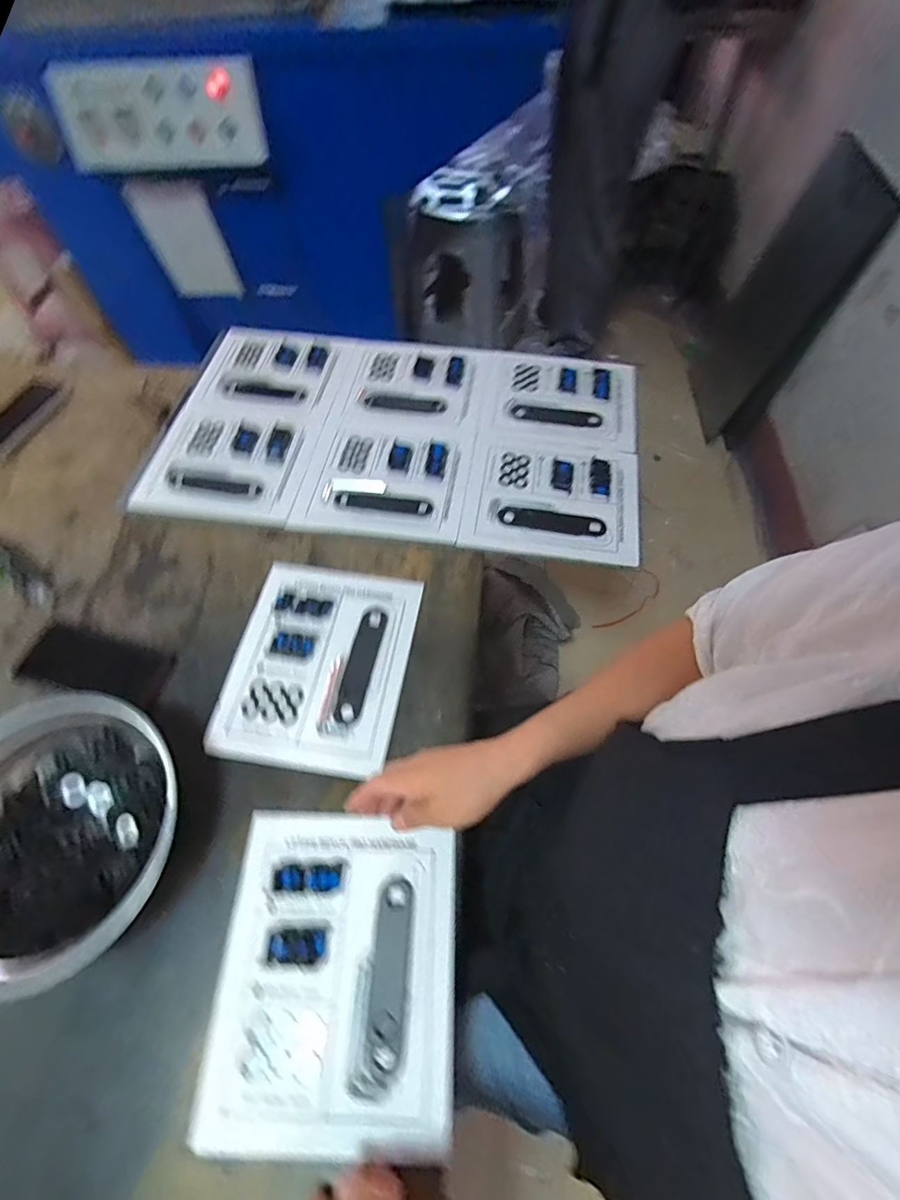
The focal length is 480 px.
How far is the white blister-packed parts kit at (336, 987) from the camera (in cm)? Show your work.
Edges: (320, 814), (322, 1166)
True span ≈ 29.5 cm
Span in the image = √((322 − 320)² + (1166 − 814)²) = 352 px
Distance = focal length × true span ÷ span in the image = 480 × 29.5 ÷ 352 = 40.2 cm
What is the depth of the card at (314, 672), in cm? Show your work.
Edges: (335, 570), (292, 770)
True span ≈ 22.6 cm
Span in the image = √((335 − 292)² + (770 − 570)²) = 205 px
Distance = focal length × true span ÷ span in the image = 480 × 22.6 ÷ 205 = 52.9 cm
